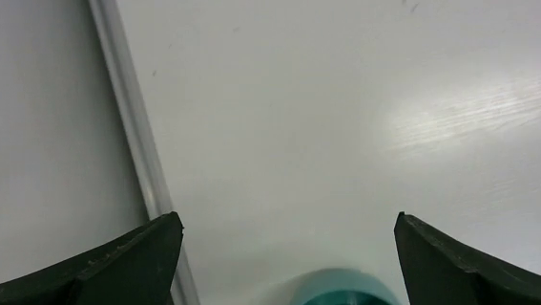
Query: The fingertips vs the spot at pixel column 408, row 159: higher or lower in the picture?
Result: lower
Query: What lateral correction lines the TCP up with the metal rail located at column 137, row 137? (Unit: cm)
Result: left by 21 centimeters
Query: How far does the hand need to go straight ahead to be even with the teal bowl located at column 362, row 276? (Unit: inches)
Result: 4 inches
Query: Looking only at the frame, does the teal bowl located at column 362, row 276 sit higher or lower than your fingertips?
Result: lower
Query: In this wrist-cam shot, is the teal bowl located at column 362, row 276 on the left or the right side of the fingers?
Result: right
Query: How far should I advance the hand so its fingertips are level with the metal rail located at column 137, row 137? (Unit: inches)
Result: 11 inches
